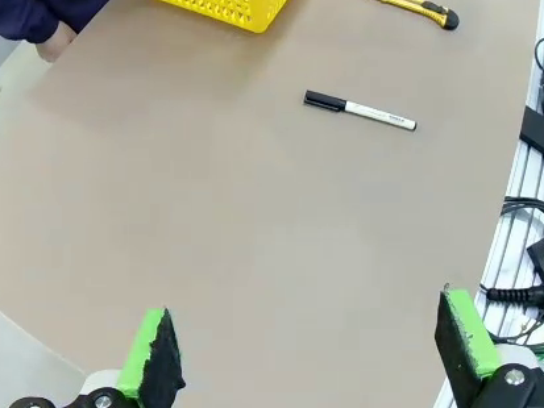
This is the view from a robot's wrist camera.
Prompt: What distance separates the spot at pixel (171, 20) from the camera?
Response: 60.9 cm

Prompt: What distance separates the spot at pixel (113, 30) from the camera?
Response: 60.4 cm

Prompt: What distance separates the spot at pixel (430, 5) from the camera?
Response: 60.9 cm

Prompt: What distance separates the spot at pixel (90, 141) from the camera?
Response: 54.0 cm

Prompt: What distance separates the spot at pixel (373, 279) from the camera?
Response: 48.1 cm

